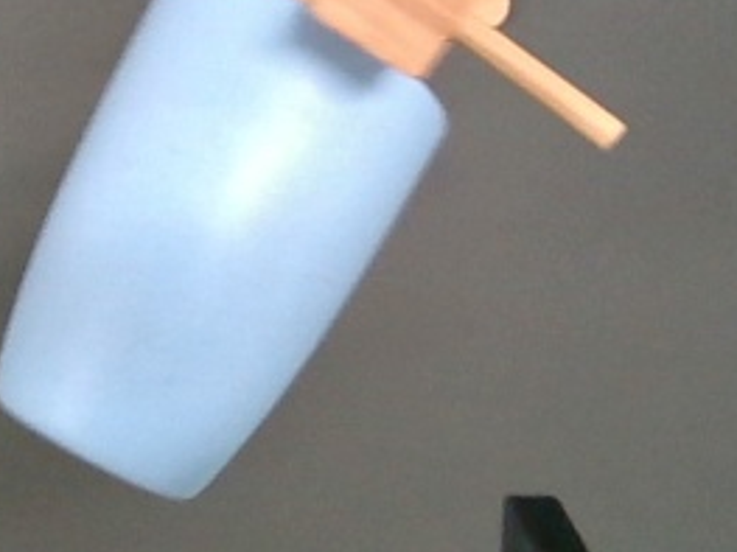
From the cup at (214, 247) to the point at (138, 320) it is 0.02m.
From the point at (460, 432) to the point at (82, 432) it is 0.43m.
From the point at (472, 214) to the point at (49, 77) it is 0.23m.
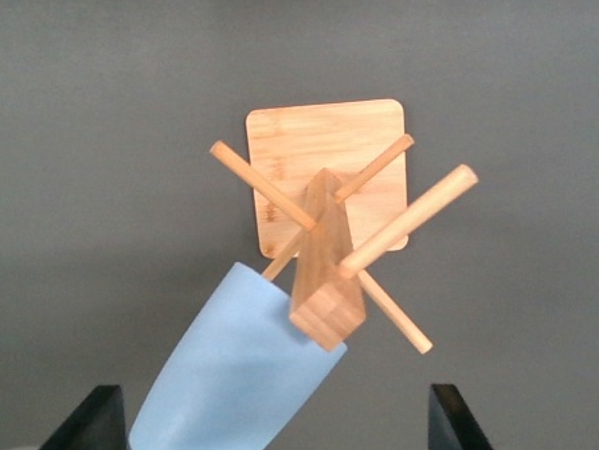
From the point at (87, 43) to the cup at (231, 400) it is 0.44m.
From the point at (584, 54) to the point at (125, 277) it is 0.55m.
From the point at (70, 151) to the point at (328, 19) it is 0.31m.
